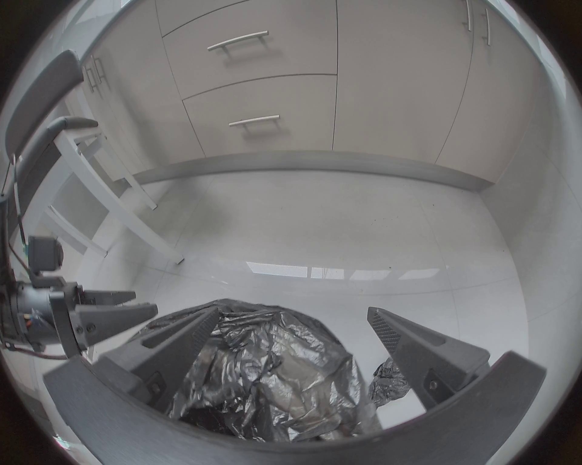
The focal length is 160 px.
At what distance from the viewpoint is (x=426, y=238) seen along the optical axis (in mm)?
365

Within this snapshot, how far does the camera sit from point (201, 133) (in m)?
0.433

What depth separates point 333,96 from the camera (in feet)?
1.038

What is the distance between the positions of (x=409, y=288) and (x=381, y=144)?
0.415 metres

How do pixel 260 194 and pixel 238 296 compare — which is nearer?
pixel 238 296

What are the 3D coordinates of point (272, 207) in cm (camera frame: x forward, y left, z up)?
(47.7, 5.6, 7.8)

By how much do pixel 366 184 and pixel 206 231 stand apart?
1.830ft

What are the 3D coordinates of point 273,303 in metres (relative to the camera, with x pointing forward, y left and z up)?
(0.314, 0.038, -0.150)

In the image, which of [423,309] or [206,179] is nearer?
[423,309]

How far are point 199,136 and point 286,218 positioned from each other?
42.2 cm

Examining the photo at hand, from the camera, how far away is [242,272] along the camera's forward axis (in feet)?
1.186

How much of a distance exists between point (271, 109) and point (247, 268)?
43.5cm

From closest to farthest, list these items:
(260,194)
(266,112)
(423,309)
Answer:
(423,309) → (266,112) → (260,194)

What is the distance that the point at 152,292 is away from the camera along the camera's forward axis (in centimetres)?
33.3

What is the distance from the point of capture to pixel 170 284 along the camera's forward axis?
349 mm

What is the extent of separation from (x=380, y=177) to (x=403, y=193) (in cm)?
10.6

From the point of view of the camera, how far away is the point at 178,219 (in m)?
0.487

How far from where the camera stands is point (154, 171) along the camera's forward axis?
2.061 feet

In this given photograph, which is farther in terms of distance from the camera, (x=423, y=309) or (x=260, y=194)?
(x=260, y=194)

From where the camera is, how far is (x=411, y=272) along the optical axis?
0.318 meters

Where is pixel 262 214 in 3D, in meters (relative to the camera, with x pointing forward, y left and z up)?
(0.463, 0.086, 0.055)

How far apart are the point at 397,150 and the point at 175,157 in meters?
0.819

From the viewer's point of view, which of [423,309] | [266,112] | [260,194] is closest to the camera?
[423,309]
